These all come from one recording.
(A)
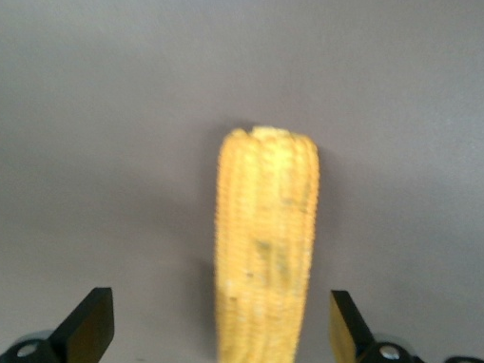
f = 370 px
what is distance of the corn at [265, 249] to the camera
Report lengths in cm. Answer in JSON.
{"estimate_cm": 17.4}

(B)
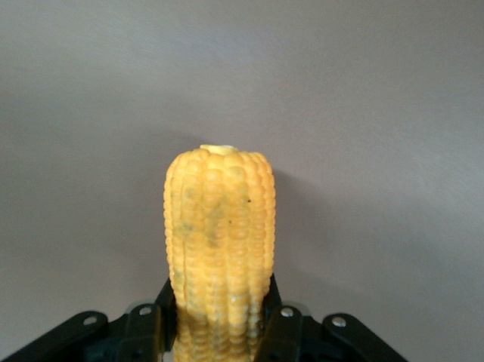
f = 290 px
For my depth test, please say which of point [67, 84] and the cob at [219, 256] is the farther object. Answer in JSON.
{"estimate": "point [67, 84]"}

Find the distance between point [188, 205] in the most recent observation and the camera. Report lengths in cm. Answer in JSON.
{"estimate_cm": 11.7}

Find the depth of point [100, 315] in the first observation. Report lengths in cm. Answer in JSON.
{"estimate_cm": 14.0}

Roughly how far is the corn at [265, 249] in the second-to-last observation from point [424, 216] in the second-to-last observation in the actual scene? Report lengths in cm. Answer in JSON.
{"estimate_cm": 10.2}

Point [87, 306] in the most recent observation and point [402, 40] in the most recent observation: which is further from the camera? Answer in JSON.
{"estimate": "point [87, 306] in the most recent observation"}

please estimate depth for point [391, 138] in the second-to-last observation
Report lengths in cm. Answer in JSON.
{"estimate_cm": 20.2}

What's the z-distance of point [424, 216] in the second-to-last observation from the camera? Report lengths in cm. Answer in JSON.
{"estimate_cm": 21.1}

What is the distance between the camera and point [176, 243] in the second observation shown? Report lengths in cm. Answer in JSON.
{"estimate_cm": 12.3}

